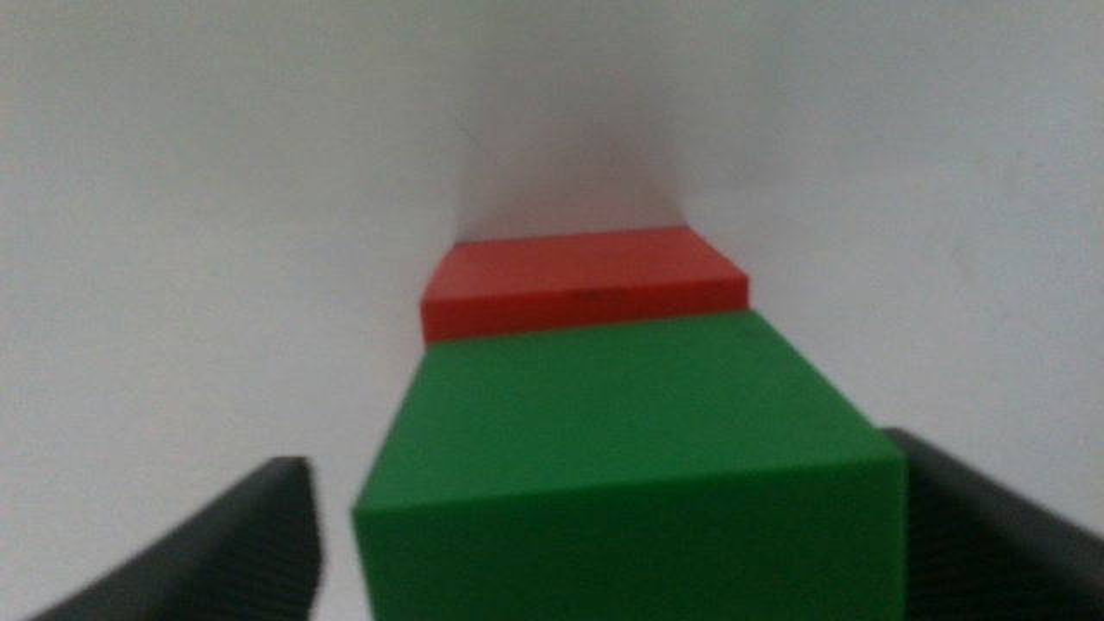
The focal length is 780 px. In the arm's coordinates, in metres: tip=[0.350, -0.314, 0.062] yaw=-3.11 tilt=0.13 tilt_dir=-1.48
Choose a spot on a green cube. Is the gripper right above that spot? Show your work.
Green cube: at (630, 457)
Where the gripper would land: (576, 383)
Gap right in the picture ≈ 0.005 m
Gap up in the picture ≈ 0.021 m (as if seen from straight overhead; perspective puts the point's pixel below the landing spot)
Picture right, in the arm's axes = (cos(yaw), sin(yaw)) = (cos(-3.11), sin(-3.11)) = (-1.000, -0.032)
Picture up, in the arm's axes = (-sin(yaw), cos(yaw)) = (0.032, -1.000)
Move = gap right * picture right + gap up * picture up = 0.005 * (-1.000, -0.032) + 0.021 * (0.032, -1.000) = (-0.004, -0.021) m
Target = tip + move = (0.350, -0.314) + (-0.004, -0.021) = (0.346, -0.335) m
Distance to move = sqrt((-0.004)^2 + (-0.021)^2) = 0.021 m
Lined up (within 0.02 m)? 0.021 >= 0.02, so no
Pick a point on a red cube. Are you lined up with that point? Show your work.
Red cube: at (583, 283)
Where the gripper would land: (576, 383)
Gap right in the picture ≈ 0.002 m
Gap up in the picture ≈ 0.030 m
Picture right, in the arm's axes = (cos(yaw), sin(yaw)) = (cos(-3.11), sin(-3.11)) = (-1.000, -0.032)
Picture up, in the arm's axes = (-sin(yaw), cos(yaw)) = (0.032, -1.000)
Move = gap right * picture right + gap up * picture up = 0.002 * (-1.000, -0.032) + 0.030 * (0.032, -1.000) = (-0.001, -0.030) m
Target = tip + move = (0.350, -0.314) + (-0.001, -0.030) = (0.349, -0.344) m
Distance to move = sqrt((-0.001)^2 + (-0.030)^2) = 0.030 m
Lined up (within 0.02 m)? 0.030 >= 0.02, so no
